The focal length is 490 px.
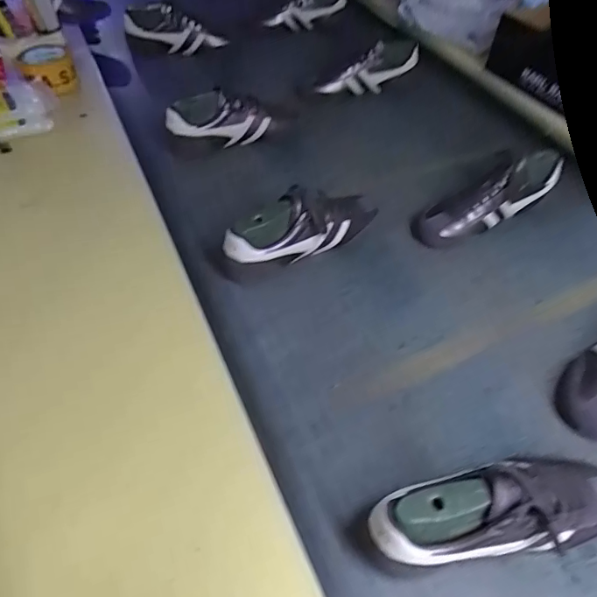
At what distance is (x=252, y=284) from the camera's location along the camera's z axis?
0.710m

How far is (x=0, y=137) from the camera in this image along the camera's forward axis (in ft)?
2.640

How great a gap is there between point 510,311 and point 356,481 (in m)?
0.337

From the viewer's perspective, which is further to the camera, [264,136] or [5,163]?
[264,136]

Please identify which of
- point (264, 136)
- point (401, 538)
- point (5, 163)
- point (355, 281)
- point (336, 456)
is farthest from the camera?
point (264, 136)

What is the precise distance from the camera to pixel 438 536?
1.439 feet

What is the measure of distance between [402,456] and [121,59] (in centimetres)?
114.6

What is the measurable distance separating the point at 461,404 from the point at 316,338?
0.657ft

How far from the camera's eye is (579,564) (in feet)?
1.584

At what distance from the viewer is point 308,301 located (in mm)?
696

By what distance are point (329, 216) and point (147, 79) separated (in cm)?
77.6

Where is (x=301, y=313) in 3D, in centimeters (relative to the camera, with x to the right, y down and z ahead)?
(0.4, 2.1, 67.9)

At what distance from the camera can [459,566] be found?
0.483m

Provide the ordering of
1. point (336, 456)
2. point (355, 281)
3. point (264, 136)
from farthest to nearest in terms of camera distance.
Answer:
1. point (264, 136)
2. point (355, 281)
3. point (336, 456)

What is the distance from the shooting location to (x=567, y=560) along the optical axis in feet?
1.594

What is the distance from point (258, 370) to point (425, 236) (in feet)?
1.131

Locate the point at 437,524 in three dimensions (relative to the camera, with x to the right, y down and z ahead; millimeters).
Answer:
(121, 197, 425)

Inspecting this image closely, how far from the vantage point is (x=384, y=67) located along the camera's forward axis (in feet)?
3.408

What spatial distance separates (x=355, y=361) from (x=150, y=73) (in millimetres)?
950

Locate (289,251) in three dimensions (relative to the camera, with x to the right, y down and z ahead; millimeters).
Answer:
(-13, -68, 710)

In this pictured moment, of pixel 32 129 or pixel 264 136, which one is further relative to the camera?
pixel 264 136

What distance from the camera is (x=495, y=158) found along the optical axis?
814 millimetres
